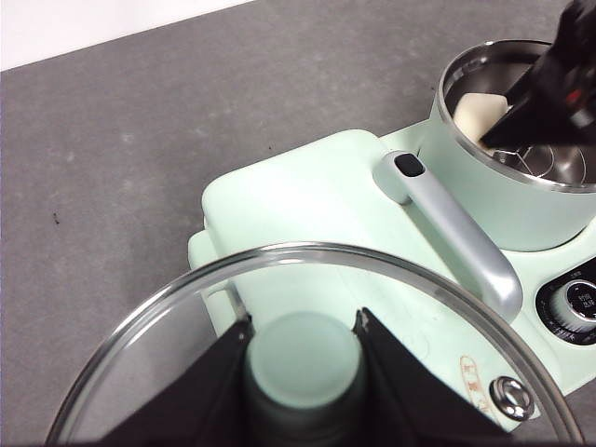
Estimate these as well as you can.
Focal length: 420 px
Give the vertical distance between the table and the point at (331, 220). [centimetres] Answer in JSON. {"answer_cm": 9.0}
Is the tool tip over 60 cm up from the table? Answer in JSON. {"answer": false}
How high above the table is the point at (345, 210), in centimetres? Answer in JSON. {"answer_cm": 9.0}
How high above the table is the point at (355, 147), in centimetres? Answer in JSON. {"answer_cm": 9.0}
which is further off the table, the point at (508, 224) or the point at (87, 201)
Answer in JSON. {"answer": "point at (508, 224)"}
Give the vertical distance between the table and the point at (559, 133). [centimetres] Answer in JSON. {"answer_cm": 14.0}
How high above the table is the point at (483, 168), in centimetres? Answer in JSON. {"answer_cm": 13.1}
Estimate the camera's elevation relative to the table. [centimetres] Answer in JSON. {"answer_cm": 35.5}
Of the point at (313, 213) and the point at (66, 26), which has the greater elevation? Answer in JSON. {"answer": "point at (313, 213)"}
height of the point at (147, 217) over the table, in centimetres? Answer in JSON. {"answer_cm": 0.0}
